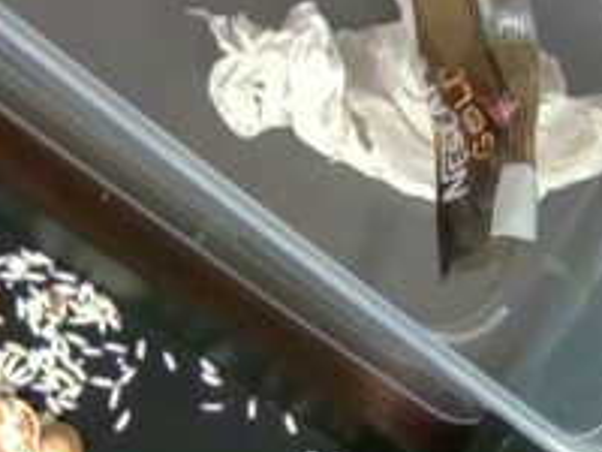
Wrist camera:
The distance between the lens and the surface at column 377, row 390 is 33.8 cm.
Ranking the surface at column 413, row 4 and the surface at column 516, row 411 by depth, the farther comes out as the surface at column 413, row 4.
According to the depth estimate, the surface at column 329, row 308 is 33.2 cm from the camera.
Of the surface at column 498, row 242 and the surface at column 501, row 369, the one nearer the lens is the surface at column 498, row 242.
